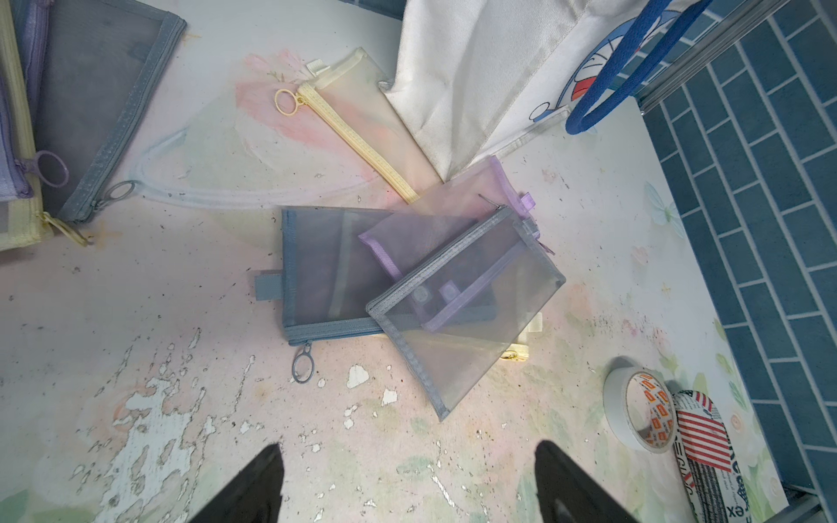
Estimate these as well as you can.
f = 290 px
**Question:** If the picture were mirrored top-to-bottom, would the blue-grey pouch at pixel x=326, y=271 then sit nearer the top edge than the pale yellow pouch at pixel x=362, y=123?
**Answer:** yes

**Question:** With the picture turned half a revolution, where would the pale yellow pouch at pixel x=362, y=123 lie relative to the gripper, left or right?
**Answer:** right

